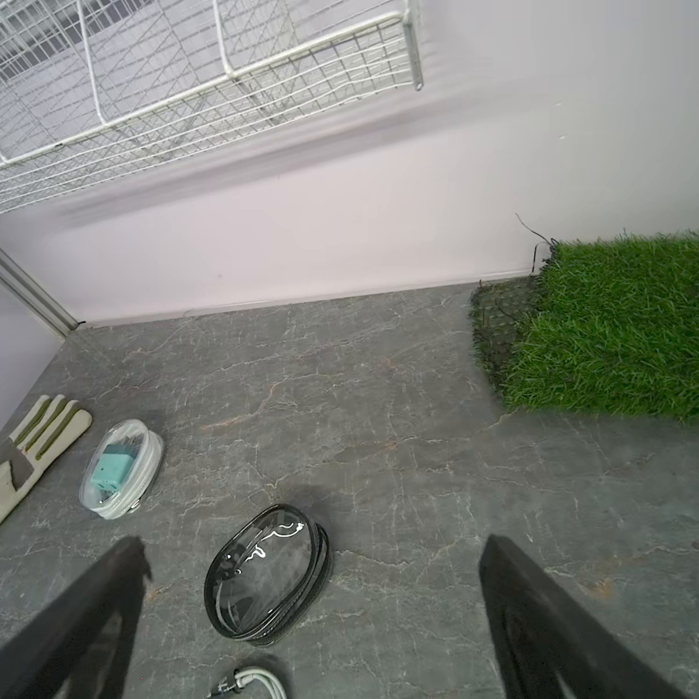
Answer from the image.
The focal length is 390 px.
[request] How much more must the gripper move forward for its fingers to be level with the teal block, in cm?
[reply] Around 27.6 centimetres
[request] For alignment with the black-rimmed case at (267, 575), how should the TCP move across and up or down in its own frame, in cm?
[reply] Left 3.9 centimetres; down 24.5 centimetres
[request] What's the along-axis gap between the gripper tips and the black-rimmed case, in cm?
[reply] Around 16.3 centimetres
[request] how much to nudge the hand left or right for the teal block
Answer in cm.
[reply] Left 22.9 centimetres
